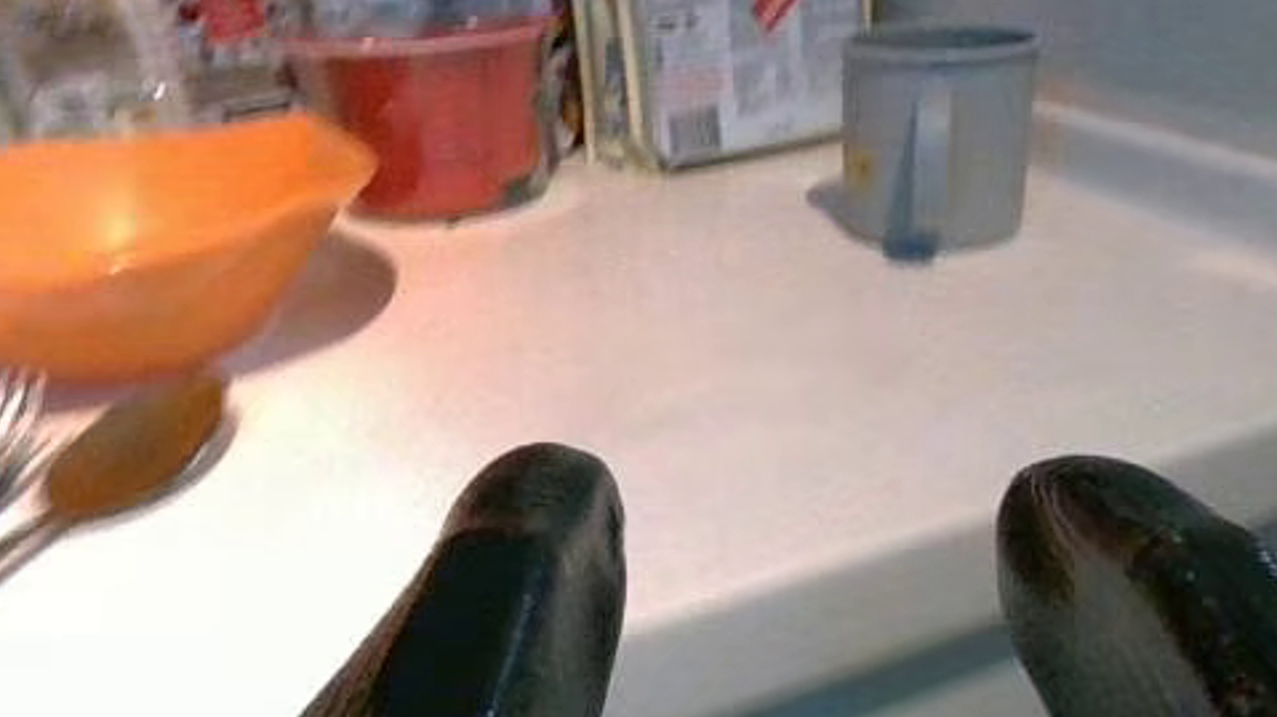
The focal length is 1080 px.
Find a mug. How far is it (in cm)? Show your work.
Position in the image: (937, 94)
Edges: (843, 133), (1028, 151)
Size in the image = √((1028 - 843)² + (151 - 133)²) = 186 px
True size ≈ 7.4 cm
Depth = focal length · true size / size in the image = 1080 · 7.4 / 186 = 43.0 cm
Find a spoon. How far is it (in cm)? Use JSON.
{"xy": [142, 441], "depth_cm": 29.7}
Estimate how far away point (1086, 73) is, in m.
0.488
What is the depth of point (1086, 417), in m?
0.304
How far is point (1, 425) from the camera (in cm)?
32.1
